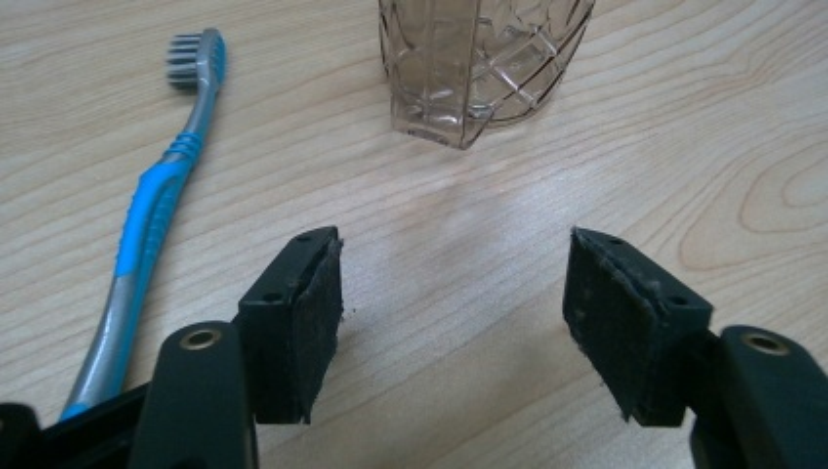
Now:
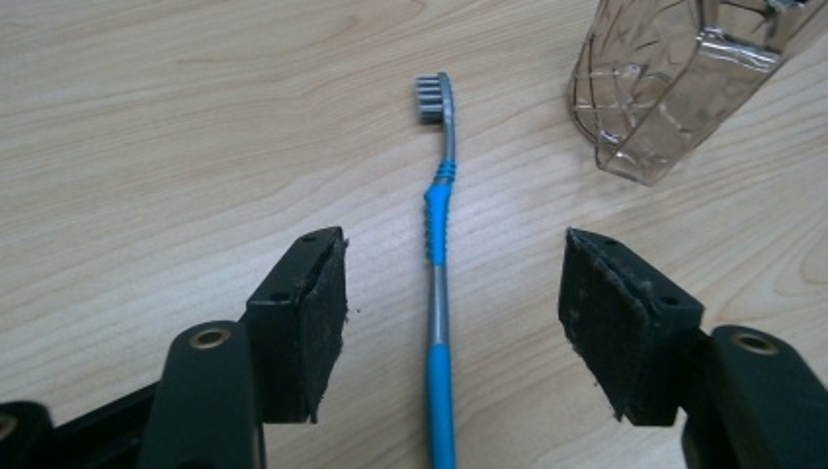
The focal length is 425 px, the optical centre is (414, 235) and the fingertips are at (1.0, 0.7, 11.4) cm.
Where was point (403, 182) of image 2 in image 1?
[131, 168]
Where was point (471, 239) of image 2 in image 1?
[210, 238]
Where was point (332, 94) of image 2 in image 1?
[67, 63]
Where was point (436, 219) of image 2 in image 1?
[136, 213]
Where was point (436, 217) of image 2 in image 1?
[137, 210]
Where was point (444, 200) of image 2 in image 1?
[159, 186]
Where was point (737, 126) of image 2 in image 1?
[599, 82]
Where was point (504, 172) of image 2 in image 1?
[281, 148]
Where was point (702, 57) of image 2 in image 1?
out of view
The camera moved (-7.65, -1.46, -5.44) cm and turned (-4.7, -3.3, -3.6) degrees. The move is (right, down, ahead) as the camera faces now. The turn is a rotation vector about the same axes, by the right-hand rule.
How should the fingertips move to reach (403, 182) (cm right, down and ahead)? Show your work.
Same point in image 1: (131, 168)
Lens distortion: small
Corrected for the turn = (131, 168) rotated by (4.7, 3.3, 3.6) degrees = (166, 118)
Shift in x = 166 - 403 = -237 px
Pixels from centre = 166 - 414 = -248 px
Depth = (focal length × move right - pixels from centre × move ahead) / shift = (425 × (-7.65) - (-248) × (-5.44)) / (-237) = (-3251.25 - 1349.12) / (-237) = -4600.37 / (-237) = 19.4 cm
Right of the camera = (x - centre x) × depth / focal length = (403 - 414) × 19.4 / 425 = -0.5 cm
Down from the camera = (y - centre y) × depth / focal length = (182 - 235) × 19.4 / 425 = -2.4 cm
Offset = (right, down, depth) - fingertips = (-0.5, -2.4, 19.4) - (1.0, 0.7, 11.4) = (-1.5, -3.1, 8.0) cm
Between the fingers? no
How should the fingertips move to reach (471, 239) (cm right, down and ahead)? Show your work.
Same point in image 1: (210, 238)
Lens distortion: small
Corrected for the turn = (210, 238) rotated by (4.7, 3.3, 3.6) degrees = (240, 192)
Shift in x = 240 - 471 = -231 px
Pixels from centre = 240 - 414 = -174 px
Depth = (focal length × move right - pixels from centre × move ahead) / shift = (425 × (-7.65) - (-174) × (-5.44)) / (-231) = (-3251.25 - 946.56) / (-231) = -4197.81 / (-231) = 18.2 cm
Right of the camera = (x - centre x) × depth / focal length = (471 - 414) × 18.2 / 425 = 2.4 cm
Down from the camera = (y - centre y) × depth / focal length = (239 - 235) × 18.2 / 425 = 0.2 cm
Offset = (right, down, depth) - fingertips = (2.4, 0.2, 18.2) - (1.0, 0.7, 11.4) = (1.4, -0.5, 6.8) cm
Between the fingers? no
